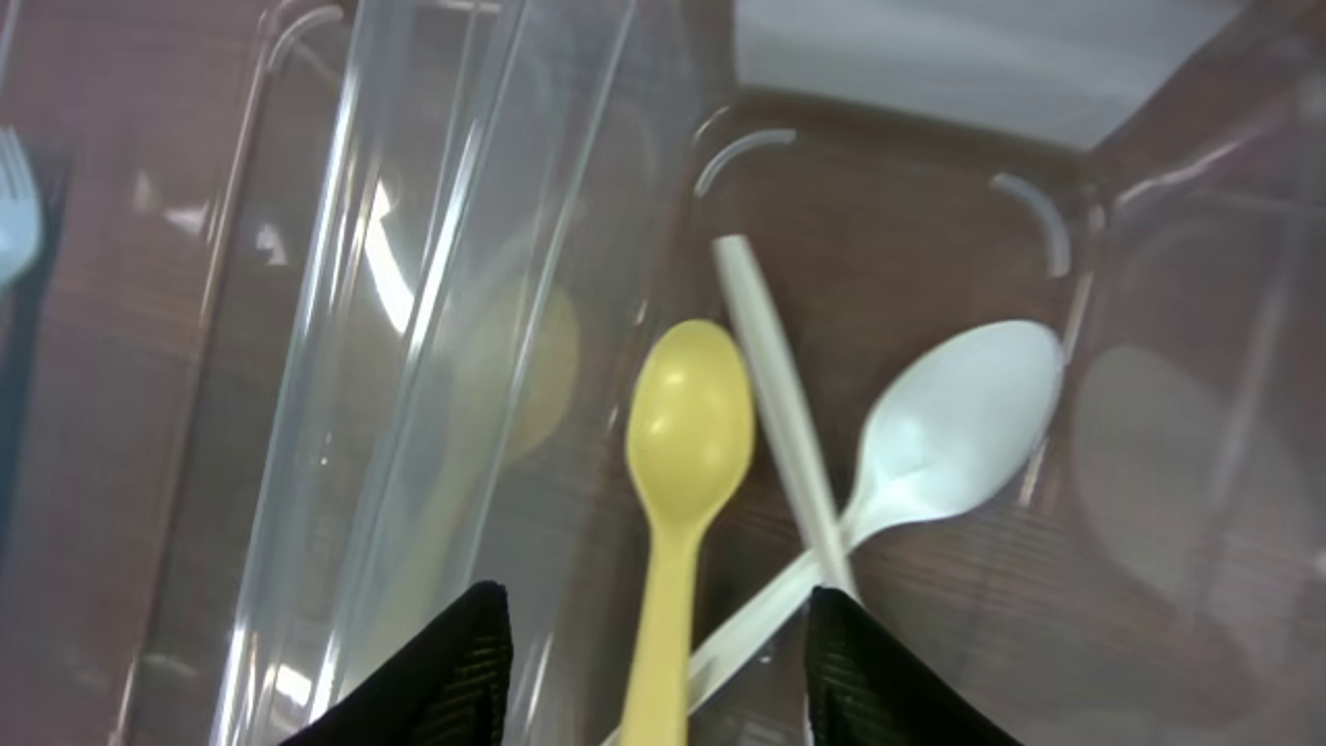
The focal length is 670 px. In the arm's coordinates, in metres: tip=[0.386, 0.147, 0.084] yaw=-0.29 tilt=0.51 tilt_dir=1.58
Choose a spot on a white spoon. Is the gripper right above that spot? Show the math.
White spoon: pixel (960, 415)
Spot straight below the gripper: (707, 523)
Offset right in the picture ≈ 0.063 m
Offset up in the picture ≈ 0.028 m
Picture right, in the arm's axes = (cos(yaw), sin(yaw)) = (cos(-0.29), sin(-0.29)) = (0.958, -0.286)
Picture up, in the arm's axes = (-sin(yaw), cos(yaw)) = (0.286, 0.958)
Move = offset right × picture right + offset up × picture up = 0.063 × (0.958, -0.286) + 0.028 × (0.286, 0.958) = (0.068, 0.009) m
Target = tip + move = (0.386, 0.147) + (0.068, 0.009) = (0.454, 0.156) m
Length of the move = √(0.068² + 0.009²) = 0.069 m
Lined up (within 0.02 m)? 0.069 ≥ 0.02, so no
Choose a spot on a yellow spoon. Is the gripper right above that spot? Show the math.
Yellow spoon: pixel (693, 415)
Spot straight below the gripper: (707, 523)
Offset right in the picture ≈ -0.004 m
Offset up in the picture ≈ 0.028 m
Picture right, in the arm's axes = (cos(yaw), sin(yaw)) = (cos(-0.29), sin(-0.29)) = (0.958, -0.286)
Picture up, in the arm's axes = (-sin(yaw), cos(yaw)) = (0.286, 0.958)
Move = offset right × picture right + offset up × picture up = -0.004 × (0.958, -0.286) + 0.028 × (0.286, 0.958) = (0.004, 0.028) m
Target = tip + move = (0.386, 0.147) + (0.004, 0.028) = (0.390, 0.175) m
Length of the move = √(0.004² + 0.028²) = 0.028 m
Lined up (within 0.02 m)? 0.028 ≥ 0.02, so no
